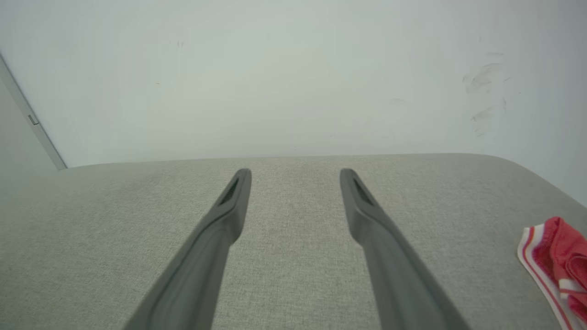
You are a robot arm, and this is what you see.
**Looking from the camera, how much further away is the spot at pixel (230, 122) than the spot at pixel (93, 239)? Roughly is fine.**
360 millimeters

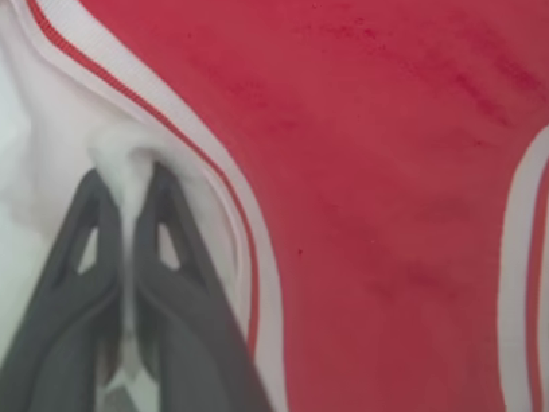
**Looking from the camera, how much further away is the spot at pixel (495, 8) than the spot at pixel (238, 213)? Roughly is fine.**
57 millimeters

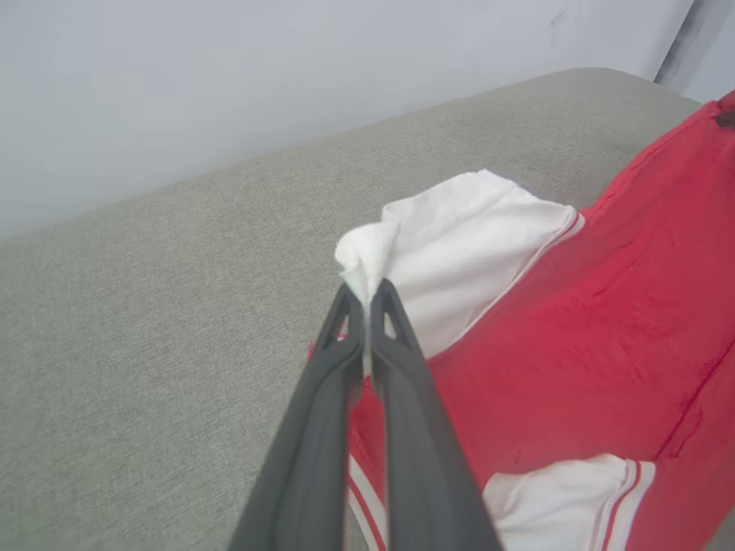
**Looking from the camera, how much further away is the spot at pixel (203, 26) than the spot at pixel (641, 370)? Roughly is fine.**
207 millimeters

